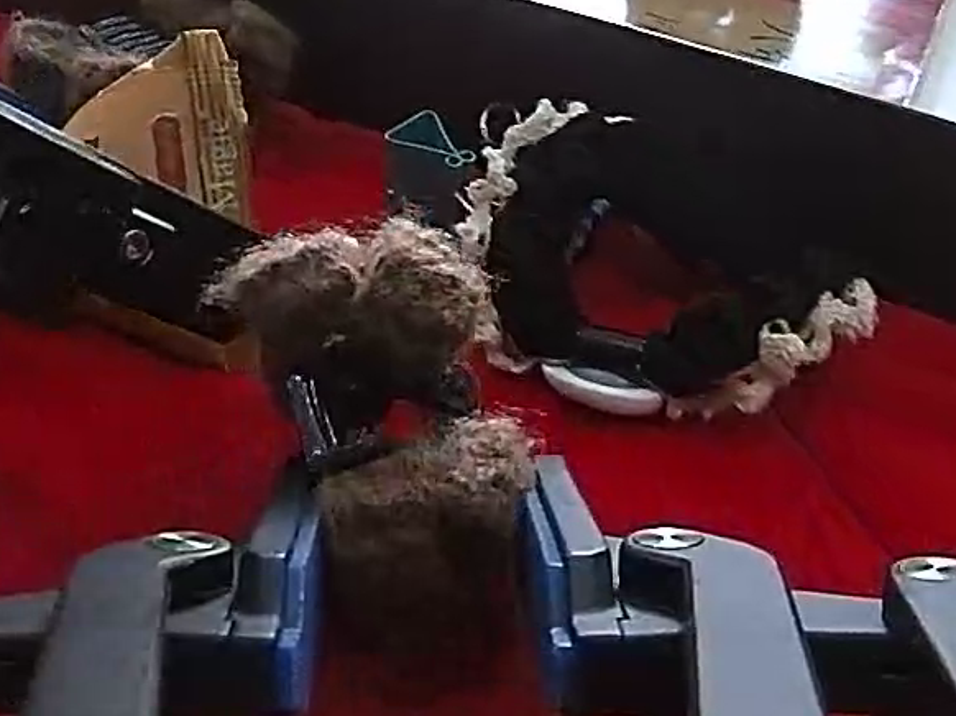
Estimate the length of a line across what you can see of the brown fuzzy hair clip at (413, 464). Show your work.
True size ≈ 5.4 cm
Edges: (325, 230), (486, 657)
Size in pixels = √((486 − 325)² + (657 − 230)²) = 456 px
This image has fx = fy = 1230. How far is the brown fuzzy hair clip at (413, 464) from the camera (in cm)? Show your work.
Distance from the camera = focal length × true size ÷ size in pixels = 1230 × 5.4 ÷ 456 = 14.6 cm
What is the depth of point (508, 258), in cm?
21.0
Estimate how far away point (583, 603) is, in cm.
10.1
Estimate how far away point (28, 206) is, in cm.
13.9
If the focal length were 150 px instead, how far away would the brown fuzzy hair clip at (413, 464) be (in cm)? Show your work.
Distance from the camera = focal length × true size ÷ size in pixels = 150 × 5.4 ÷ 456 = 1.8 cm
